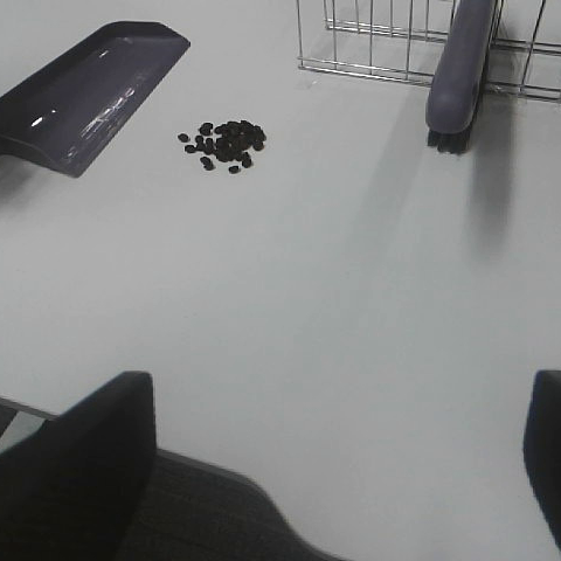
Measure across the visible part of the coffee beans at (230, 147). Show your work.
Real size ≈ 7.2 cm
Endpoints: (184, 147), (264, 147)
Size in the image = 264 − 184 = 80 px
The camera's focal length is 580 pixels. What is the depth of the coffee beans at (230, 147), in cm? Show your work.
Distance from the camera = focal length × real size ÷ size in the image = 580 × 7.2 ÷ 80 = 52.2 cm
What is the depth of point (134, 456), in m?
0.11
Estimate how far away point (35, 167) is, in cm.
51.7
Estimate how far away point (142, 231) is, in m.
0.46
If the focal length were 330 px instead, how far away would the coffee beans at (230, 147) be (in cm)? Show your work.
Distance from the camera = focal length × real size ÷ size in the image = 330 × 7.2 ÷ 80 = 29.7 cm
